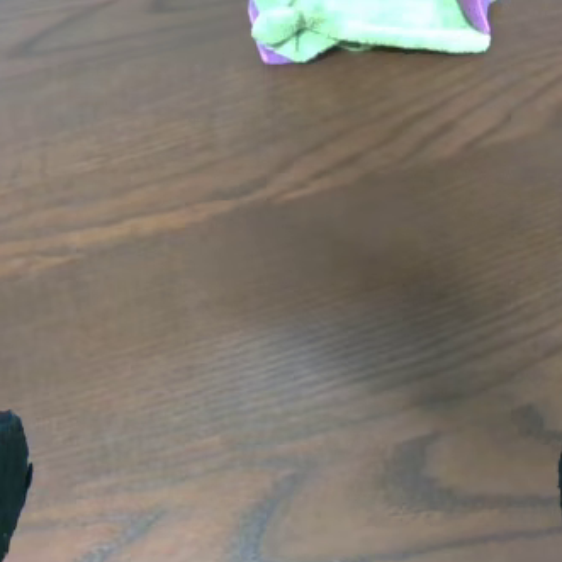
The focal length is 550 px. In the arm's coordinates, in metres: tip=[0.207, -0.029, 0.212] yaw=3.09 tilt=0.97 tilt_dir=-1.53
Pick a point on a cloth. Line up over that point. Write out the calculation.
Cloth: pixel (348, 7)
Where the gripper would land: (342, 543)
Offset right in the image ≈ 0.022 m
Offset up in the image ≈ 0.356 m
Image right, in the arm's axes = (cos(yaw), sin(yaw)) = (cos(3.09), sin(3.09)) = (-0.999, 0.052)
Image up, in the arm's axes = (-sin(yaw), cos(yaw)) = (-0.052, -0.999)
Move = offset right * image right + offset up * image up = 0.022 * (-0.999, 0.052) + 0.356 * (-0.052, -0.999) = (-0.040, -0.354) m
New position = tip + move = (0.207, -0.029) + (-0.040, -0.354) = (0.167, -0.383) m
Distance to move = sqrt((-0.040)^2 + (-0.354)^2) = 0.356 m
Lined up to begin with (within 0.02 m)? 0.356 >= 0.02, so no
